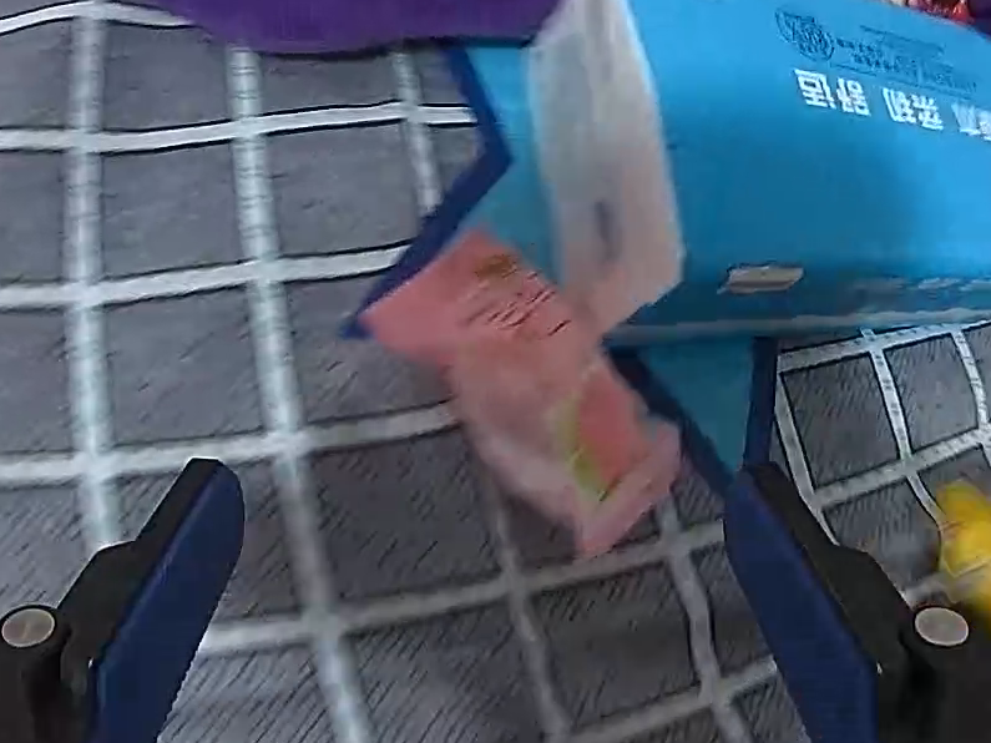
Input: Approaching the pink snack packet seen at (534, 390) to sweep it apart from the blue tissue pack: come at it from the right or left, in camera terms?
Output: Right.
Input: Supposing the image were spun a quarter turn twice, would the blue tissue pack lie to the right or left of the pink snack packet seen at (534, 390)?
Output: Left.
